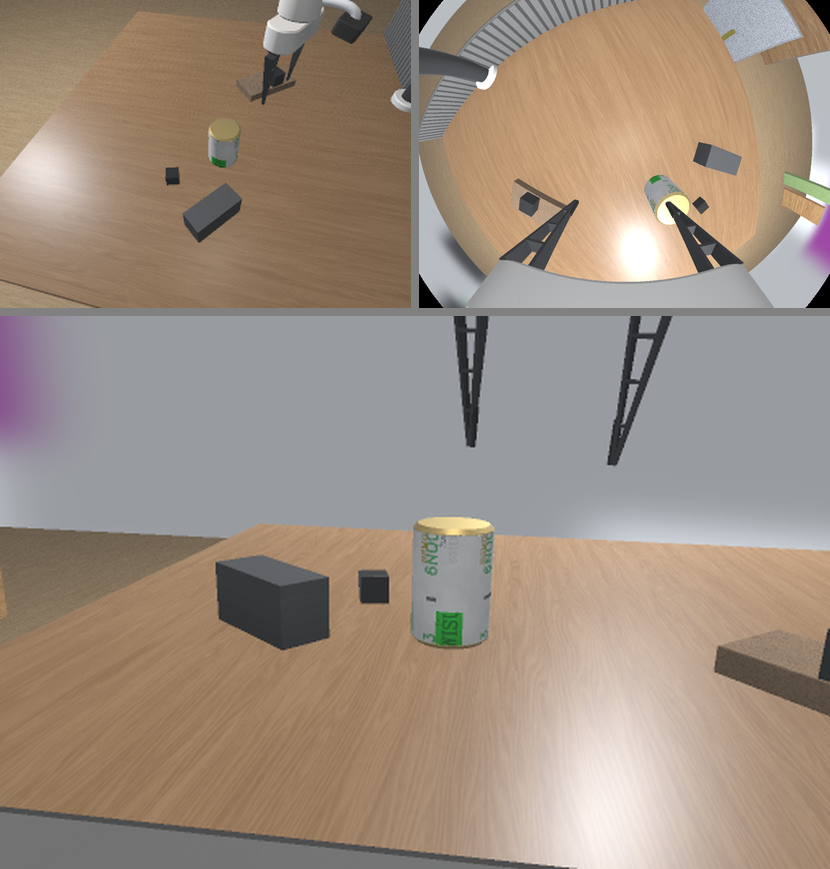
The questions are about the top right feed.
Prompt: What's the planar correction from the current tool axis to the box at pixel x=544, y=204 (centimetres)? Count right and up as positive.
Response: (-20.1, -9.8)

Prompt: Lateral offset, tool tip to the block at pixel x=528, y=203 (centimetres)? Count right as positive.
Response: -21.8

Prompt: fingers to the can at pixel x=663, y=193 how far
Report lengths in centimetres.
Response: 12.0

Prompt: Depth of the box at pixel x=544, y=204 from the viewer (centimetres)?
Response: 32.5

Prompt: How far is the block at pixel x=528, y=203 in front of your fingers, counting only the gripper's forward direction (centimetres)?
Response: 10.4

